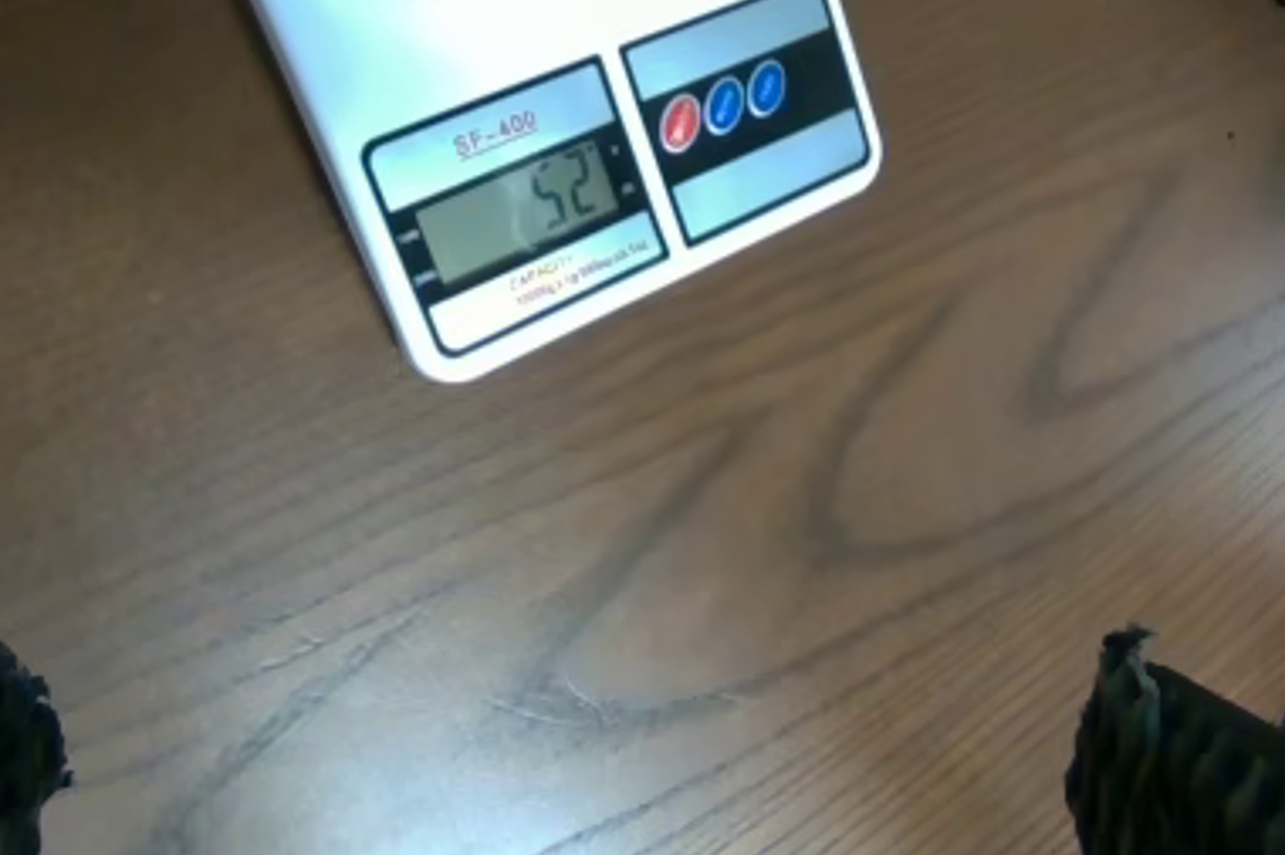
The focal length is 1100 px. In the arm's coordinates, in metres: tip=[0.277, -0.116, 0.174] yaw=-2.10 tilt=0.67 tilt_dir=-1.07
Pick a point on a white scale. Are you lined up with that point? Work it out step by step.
White scale: at (559, 35)
Where the gripper would land if lowered straight down: (282, 545)
Error right in the image ≈ 0.059 m
Error up in the image ≈ 0.126 m
Image right, in the arm's axes = (cos(yaw), sin(yaw)) = (cos(-2.10), sin(-2.10)) = (-0.505, -0.863)
Image up, in the arm's axes = (-sin(yaw), cos(yaw)) = (0.863, -0.505)
Move = error right × image right + error up × image up = 0.059 × (-0.505, -0.863) + 0.126 × (0.863, -0.505) = (0.079, -0.115) m
Goal = tip + move = (0.277, -0.116) + (0.079, -0.115) = (0.356, -0.231) m
Length of the move = √(0.079² + (-0.115)²) = 0.140 m
Lined up (within 0.02 m)? 0.140 ≥ 0.02, so no
